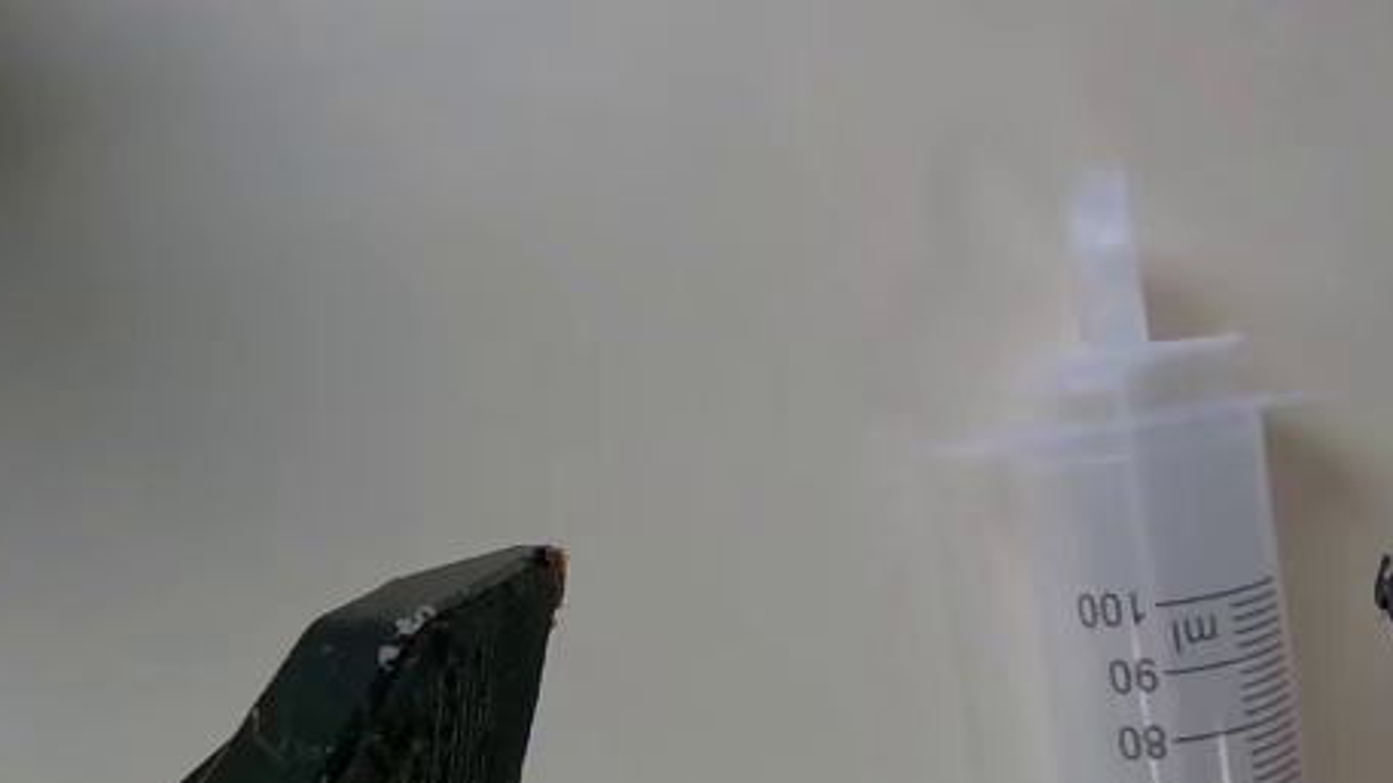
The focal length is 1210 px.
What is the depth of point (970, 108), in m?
0.20
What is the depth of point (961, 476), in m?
0.20
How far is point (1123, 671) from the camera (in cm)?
17.7
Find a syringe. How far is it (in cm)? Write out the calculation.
Position in the image: (1144, 473)
Endpoints: (1052, 717), (1294, 687)
Apparent size = √((1294 - 1052)² + (717 - 687)²) = 244 px
True size ≈ 3.6 cm
Distance from the camera = focal length · true size / apparent size = 1210 · 3.6 / 244 = 17.9 cm
